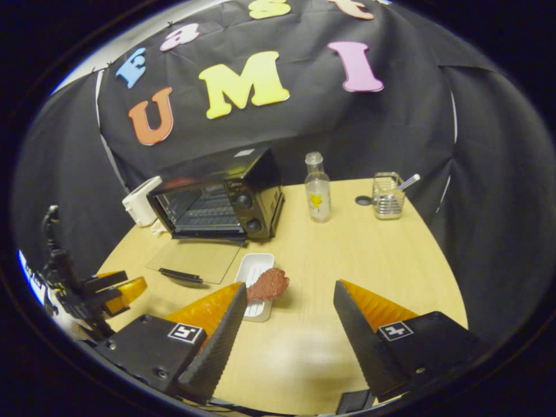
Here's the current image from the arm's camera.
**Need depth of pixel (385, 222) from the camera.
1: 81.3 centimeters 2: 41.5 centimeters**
2

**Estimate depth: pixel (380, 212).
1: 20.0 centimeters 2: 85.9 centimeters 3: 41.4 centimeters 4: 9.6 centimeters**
3

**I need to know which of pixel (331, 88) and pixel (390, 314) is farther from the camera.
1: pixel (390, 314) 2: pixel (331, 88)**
2

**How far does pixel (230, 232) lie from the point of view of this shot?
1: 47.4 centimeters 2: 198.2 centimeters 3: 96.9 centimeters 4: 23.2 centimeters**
1

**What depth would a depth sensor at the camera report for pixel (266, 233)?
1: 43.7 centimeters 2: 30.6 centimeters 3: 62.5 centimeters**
1

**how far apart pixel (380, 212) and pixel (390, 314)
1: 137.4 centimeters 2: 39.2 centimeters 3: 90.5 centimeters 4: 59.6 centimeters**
2

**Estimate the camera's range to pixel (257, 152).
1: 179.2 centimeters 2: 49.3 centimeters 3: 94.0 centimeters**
2

